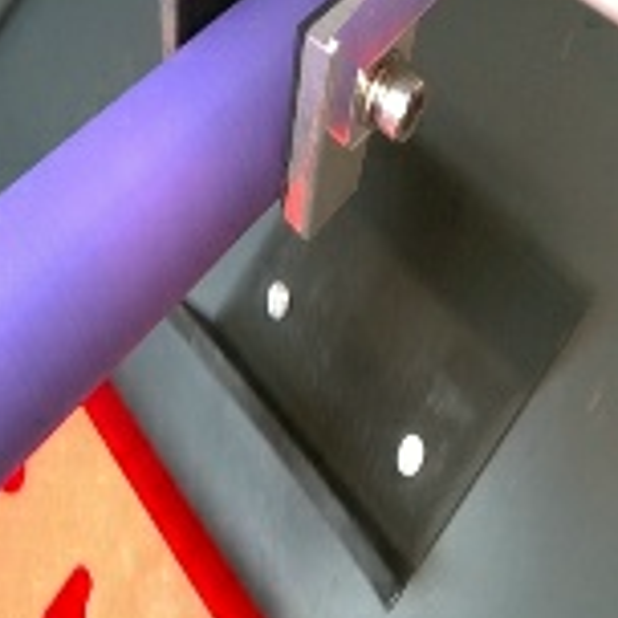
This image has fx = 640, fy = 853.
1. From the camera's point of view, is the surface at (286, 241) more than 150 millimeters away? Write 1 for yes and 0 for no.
1
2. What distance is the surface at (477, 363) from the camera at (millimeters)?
Roughly 273 millimeters
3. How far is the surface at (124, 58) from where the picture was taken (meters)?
Roughly 0.344 meters
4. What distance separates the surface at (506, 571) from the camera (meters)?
Roughly 0.265 meters
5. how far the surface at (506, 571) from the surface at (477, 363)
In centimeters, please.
Roughly 6.1 centimeters
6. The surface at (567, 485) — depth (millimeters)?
Roughly 266 millimeters
